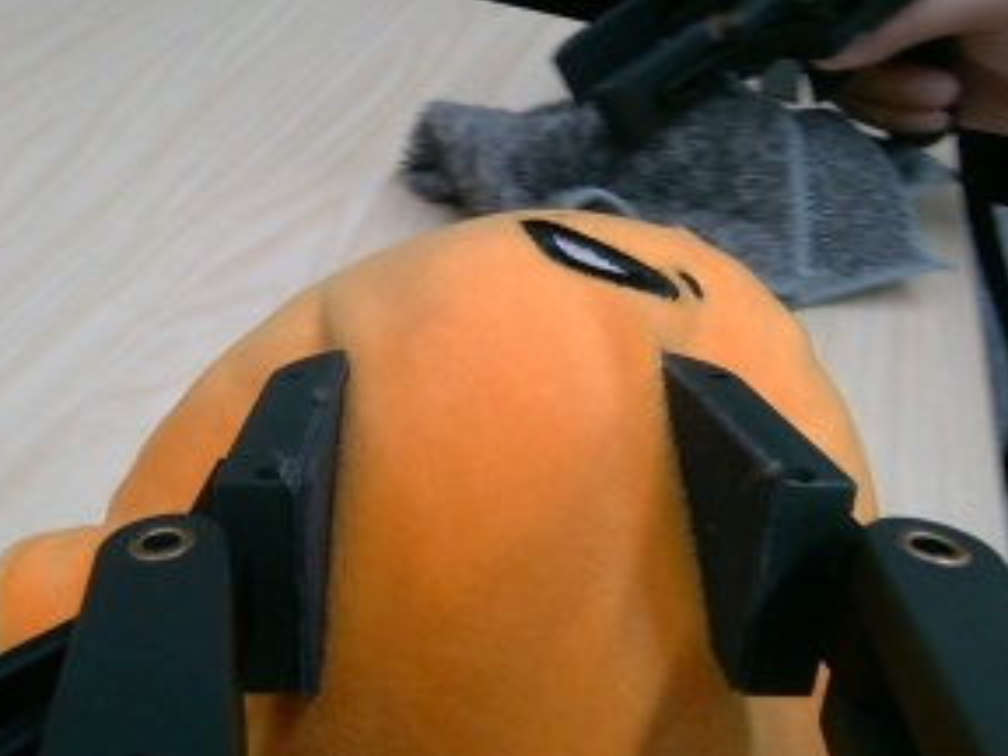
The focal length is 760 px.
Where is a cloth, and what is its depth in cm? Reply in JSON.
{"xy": [761, 173], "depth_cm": 26.5}
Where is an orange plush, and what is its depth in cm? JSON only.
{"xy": [519, 666], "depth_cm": 8.2}
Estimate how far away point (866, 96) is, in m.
0.278
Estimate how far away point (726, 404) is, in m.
0.087
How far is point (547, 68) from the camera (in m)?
0.381
